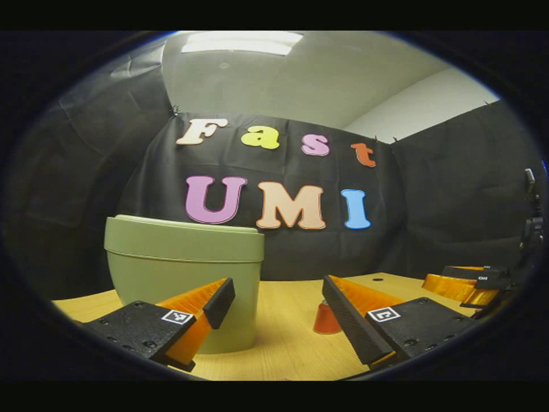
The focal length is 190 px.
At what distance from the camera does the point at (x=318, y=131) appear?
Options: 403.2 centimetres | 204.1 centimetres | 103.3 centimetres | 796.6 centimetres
103.3 centimetres
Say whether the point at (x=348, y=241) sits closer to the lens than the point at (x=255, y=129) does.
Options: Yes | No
Yes
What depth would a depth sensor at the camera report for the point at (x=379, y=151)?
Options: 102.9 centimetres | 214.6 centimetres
102.9 centimetres
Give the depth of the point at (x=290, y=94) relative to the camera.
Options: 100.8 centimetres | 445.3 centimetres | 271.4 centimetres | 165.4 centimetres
165.4 centimetres
